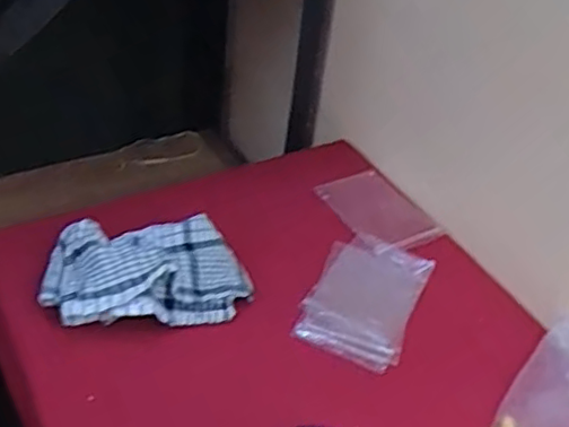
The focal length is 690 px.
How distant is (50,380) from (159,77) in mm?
933

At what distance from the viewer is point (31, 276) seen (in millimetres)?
690

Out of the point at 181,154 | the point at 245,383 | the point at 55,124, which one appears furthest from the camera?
the point at 55,124

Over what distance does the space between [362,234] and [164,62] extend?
30.46 inches

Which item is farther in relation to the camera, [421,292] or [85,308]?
[421,292]

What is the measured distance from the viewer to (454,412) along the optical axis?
28.70 inches

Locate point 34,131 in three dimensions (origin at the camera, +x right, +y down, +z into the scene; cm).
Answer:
(-55.3, -18.1, 150.2)

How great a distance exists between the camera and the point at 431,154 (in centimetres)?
106.7

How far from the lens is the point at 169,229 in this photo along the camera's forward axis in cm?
73.0

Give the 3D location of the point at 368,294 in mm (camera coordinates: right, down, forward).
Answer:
(90, 86, 741)

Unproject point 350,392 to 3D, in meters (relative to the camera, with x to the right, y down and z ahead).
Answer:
(0.069, 0.188, 0.732)

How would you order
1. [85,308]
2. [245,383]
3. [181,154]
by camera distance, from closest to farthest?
1. [85,308]
2. [245,383]
3. [181,154]

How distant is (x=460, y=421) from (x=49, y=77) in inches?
40.57

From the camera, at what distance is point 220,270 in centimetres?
72.3

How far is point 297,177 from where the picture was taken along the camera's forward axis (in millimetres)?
901

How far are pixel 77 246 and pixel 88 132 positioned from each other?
0.96 metres

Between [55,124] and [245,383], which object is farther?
[55,124]

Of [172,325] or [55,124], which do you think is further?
[55,124]

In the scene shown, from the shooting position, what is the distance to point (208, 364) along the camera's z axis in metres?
0.70

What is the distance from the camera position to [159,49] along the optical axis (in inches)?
54.31

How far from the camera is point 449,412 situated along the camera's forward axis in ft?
2.39

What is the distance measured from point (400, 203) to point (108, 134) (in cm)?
98.3
